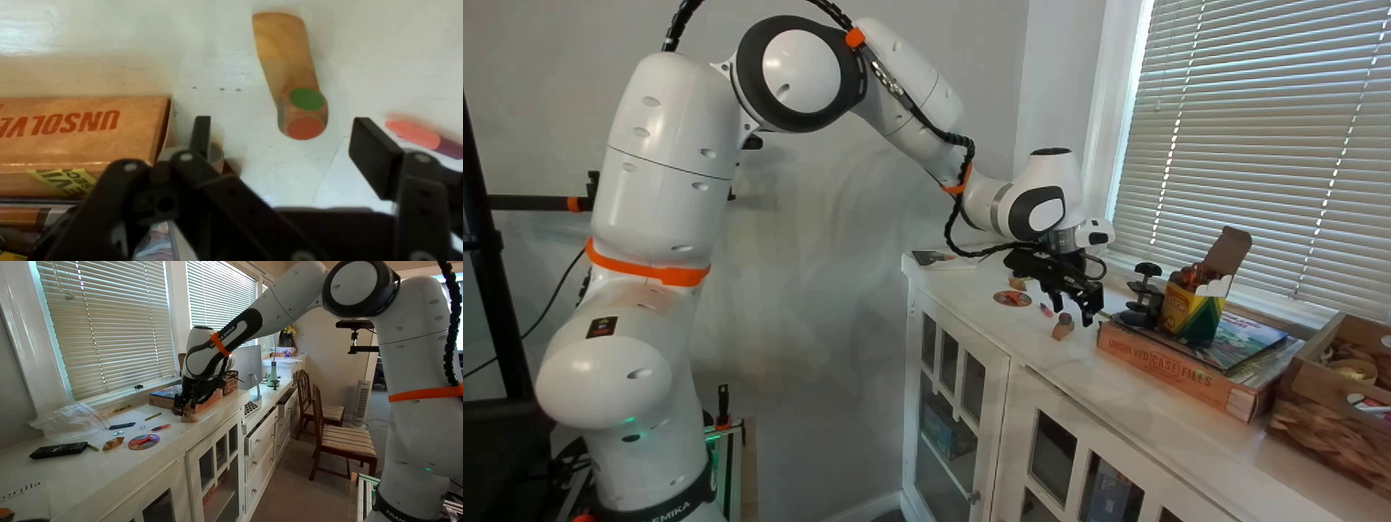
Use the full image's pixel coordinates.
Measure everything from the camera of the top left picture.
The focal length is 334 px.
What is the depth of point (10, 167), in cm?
16.1
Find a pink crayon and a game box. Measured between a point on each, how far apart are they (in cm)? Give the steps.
Pink crayon: pixel (425, 137), depth ≈ 20.6 cm
Game box: pixel (125, 123), depth ≈ 17.8 cm
Offset across the image ≈ 17.7 cm
Depth offset = 20.6 − 17.8 = 2.8 cm
Total distance = √(offset across the image² + depth offset²) = √(17.7² + 2.8²) = 17.9 cm
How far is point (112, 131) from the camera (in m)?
0.174
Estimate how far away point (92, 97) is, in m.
0.197
